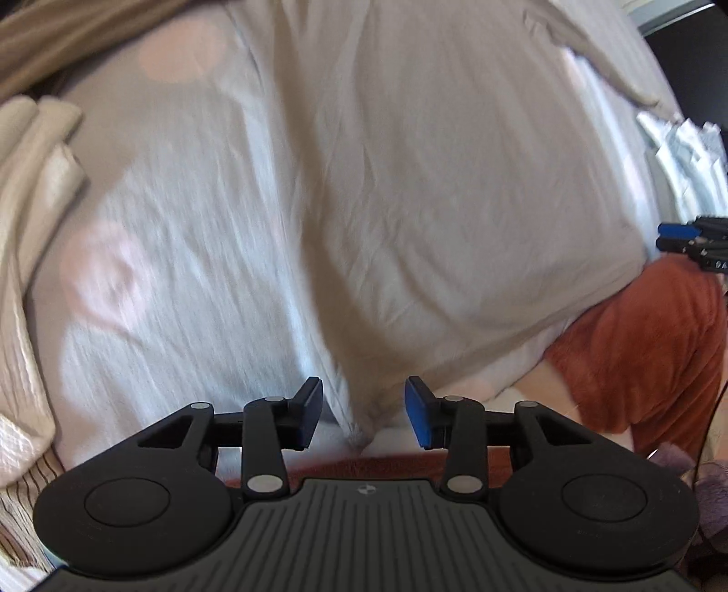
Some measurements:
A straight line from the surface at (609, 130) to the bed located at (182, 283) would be 0.497 meters long.
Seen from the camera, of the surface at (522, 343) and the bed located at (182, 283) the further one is the surface at (522, 343).
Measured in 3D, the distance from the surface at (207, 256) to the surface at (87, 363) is 0.105 meters.
